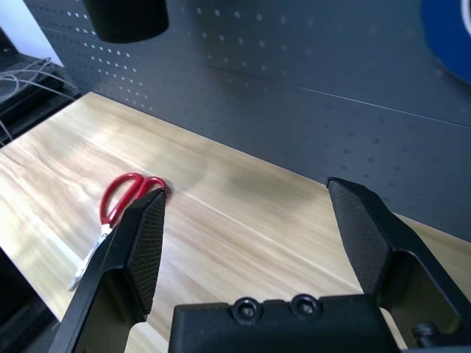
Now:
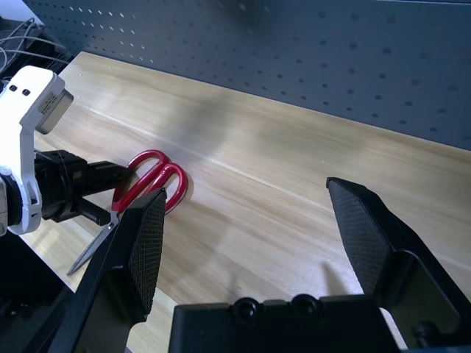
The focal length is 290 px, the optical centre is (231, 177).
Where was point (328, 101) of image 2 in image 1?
[288, 159]
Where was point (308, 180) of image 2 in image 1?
[266, 220]
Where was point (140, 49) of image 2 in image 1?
[143, 98]
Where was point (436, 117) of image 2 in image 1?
[365, 180]
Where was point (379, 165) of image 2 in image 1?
[323, 214]
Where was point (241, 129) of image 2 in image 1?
[216, 173]
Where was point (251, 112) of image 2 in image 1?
[227, 161]
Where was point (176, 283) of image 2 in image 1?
hidden
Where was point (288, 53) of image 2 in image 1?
[259, 118]
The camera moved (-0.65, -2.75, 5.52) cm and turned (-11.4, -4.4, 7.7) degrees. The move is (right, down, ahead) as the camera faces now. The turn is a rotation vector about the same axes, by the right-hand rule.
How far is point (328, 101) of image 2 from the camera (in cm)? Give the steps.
Match in image 1: (288, 159)
Lens distortion: small
Corrected for the turn = (288, 159) rotated by (11.4, 4.4, -7.7) degrees = (307, 89)
Parallax in x = 307 - 328 = -21 px
Pixels from centre = 307 - 231 = 76 px
Depth = (focal length × move right - pixels from centre × move ahead) / parallax = (290 × (-0.65) - 76 × 5.52) / (-21) = (-188.5 - 419.52) / (-21) = -608.02 / (-21) = 29.0 cm
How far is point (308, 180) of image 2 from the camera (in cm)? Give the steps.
Match in image 1: (266, 220)
Lens distortion: small
Corrected for the turn = (266, 220) rotated by (11.4, 4.4, -7.7) degrees = (290, 156)
Parallax in y = 156 - 180 = -24 px
Pixels from centre = 156 - 177 = -21 px
Depth = (focal length × move down - pixels from centre × move ahead) / parallax = (290 × (-2.75) - (-21) × 5.52) / (-24) = (-797.5 - (-115.92)) / (-24) = -681.58 / (-24) = 28.4 cm
